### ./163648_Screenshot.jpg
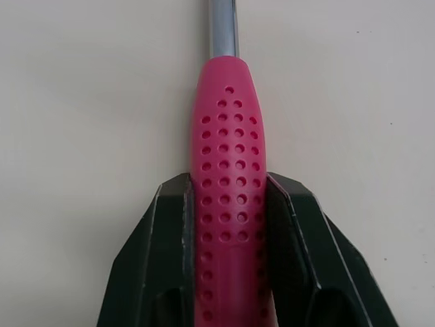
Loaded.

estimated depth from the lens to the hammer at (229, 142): 0.089 m
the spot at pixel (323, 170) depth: 0.096 m
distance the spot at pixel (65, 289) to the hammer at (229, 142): 0.060 m
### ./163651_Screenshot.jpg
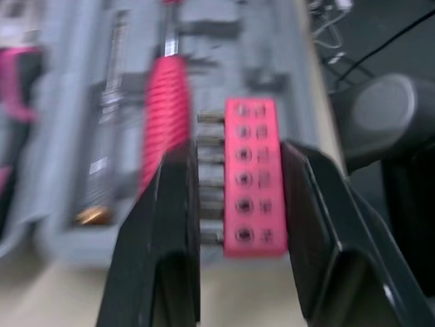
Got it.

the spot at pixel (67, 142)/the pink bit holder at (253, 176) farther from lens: the spot at pixel (67, 142)
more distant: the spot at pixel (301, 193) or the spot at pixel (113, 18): the spot at pixel (113, 18)
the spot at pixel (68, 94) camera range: 0.170 m
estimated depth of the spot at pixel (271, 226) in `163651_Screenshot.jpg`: 0.078 m
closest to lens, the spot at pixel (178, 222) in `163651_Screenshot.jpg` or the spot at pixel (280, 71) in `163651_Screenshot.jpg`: the spot at pixel (178, 222) in `163651_Screenshot.jpg`
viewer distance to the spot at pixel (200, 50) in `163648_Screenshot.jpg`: 0.111 m
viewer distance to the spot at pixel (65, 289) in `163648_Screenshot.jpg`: 0.087 m
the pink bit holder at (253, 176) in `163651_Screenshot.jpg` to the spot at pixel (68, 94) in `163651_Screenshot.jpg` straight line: 0.128 m
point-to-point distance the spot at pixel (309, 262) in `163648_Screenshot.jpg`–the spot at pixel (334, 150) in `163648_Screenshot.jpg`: 0.049 m
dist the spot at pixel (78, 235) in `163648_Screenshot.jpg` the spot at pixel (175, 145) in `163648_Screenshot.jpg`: 0.038 m
